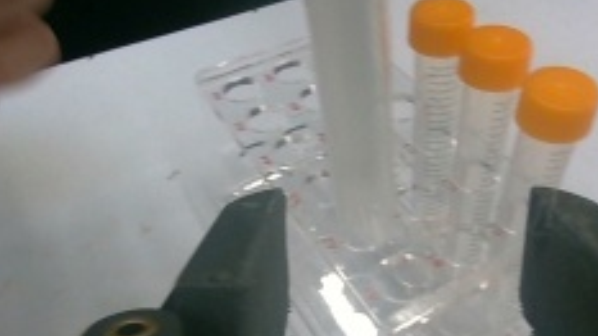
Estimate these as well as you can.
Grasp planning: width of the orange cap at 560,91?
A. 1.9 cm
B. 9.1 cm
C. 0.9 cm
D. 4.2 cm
A
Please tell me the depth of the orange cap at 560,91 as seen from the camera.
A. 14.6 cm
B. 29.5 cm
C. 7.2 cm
A
